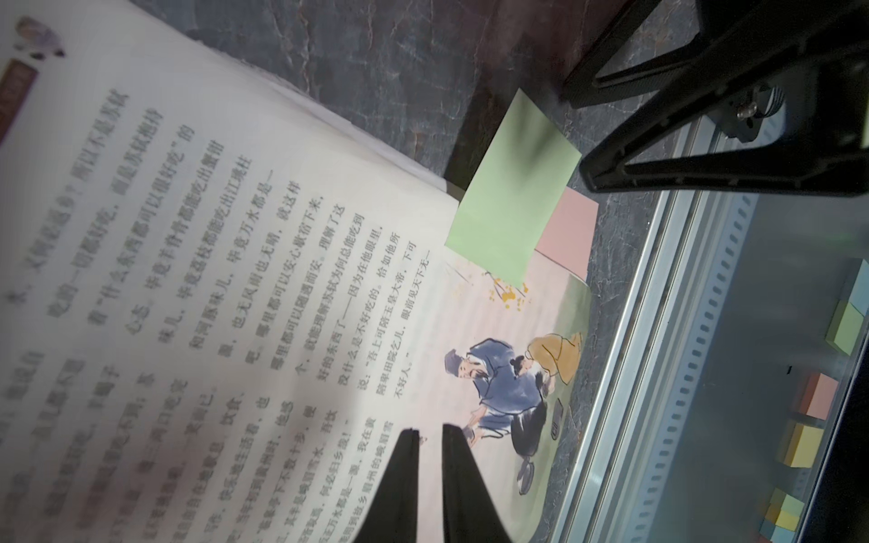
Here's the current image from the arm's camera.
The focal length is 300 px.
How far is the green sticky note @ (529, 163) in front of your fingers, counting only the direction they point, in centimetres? 10.5
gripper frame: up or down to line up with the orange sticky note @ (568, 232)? up
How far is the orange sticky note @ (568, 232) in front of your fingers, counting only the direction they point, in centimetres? 11.7
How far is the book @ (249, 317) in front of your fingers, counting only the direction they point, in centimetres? 2.8
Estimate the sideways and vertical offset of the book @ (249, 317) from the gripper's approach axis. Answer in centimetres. 6.6 left / 2.4 up
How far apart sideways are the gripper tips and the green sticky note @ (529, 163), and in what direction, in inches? 2.0 right
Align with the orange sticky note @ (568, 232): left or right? right
